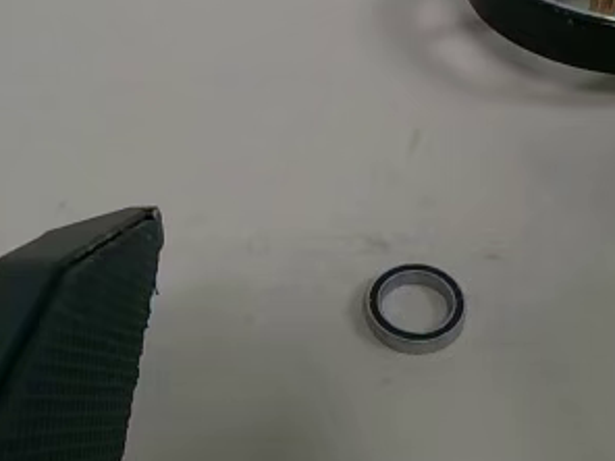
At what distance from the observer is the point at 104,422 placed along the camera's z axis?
85 mm

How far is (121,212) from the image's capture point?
10.0cm

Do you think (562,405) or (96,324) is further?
(562,405)

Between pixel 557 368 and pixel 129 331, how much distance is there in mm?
83

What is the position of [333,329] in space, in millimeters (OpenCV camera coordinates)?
(5, 19, 156)

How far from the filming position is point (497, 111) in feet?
0.658

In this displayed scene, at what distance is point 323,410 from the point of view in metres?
0.143

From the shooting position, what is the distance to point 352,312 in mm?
158

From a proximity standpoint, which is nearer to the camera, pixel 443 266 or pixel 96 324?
pixel 96 324

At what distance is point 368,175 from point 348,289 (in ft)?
0.110

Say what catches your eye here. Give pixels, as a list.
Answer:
- tiny dark ring [416, 306]

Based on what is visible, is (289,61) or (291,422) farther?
(289,61)

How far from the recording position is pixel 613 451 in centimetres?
12.7

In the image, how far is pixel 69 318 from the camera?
0.075 metres

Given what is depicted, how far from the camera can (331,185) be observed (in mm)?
183

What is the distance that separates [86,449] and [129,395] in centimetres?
1.5

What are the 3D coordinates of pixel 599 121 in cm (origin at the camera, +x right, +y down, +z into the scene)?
(7.3, -2.7, 19.7)

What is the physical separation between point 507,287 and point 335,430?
0.046 meters
